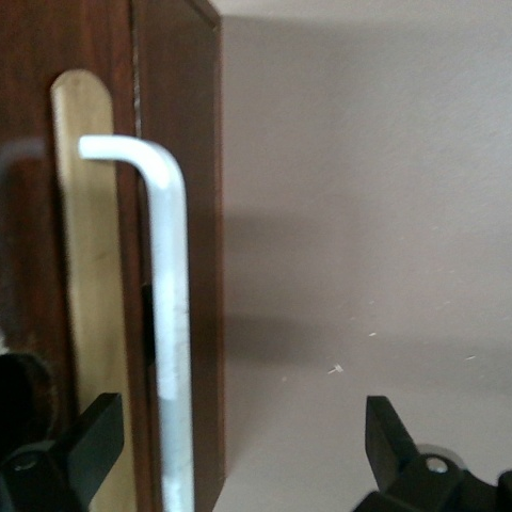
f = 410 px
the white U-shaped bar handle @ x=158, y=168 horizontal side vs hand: left
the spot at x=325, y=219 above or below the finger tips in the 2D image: above
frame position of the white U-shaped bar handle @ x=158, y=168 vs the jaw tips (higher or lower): higher
